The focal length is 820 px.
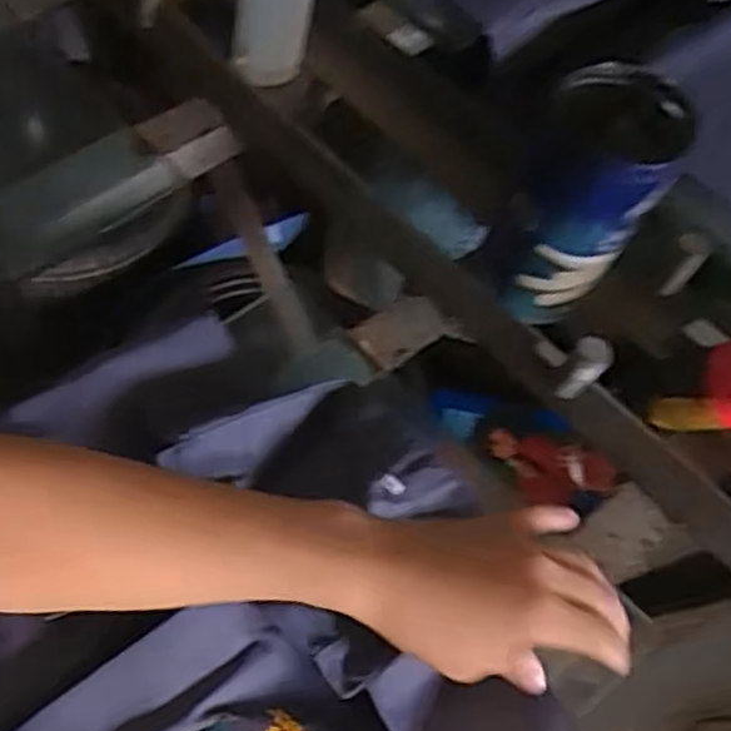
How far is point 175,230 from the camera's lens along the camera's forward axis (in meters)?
1.47

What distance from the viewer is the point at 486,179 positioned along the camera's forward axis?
1135 millimetres

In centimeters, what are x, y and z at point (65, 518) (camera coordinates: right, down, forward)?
(-13.9, 7.1, 35.2)

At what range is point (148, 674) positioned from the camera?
1.556 feet

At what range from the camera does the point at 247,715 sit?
1.607ft

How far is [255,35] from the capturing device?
87.6cm

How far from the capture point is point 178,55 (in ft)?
2.97

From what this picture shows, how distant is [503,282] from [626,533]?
0.773ft

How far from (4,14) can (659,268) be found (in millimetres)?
728

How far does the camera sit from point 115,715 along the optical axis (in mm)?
463

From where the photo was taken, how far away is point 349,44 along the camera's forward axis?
98.1 cm

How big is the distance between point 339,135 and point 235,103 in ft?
0.64

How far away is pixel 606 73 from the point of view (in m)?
0.73

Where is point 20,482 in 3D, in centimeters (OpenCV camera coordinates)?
(-15.8, 5.3, 34.6)

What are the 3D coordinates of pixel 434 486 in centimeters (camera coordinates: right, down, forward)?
(4.2, 9.0, 60.1)

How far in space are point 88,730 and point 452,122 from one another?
31.86 inches
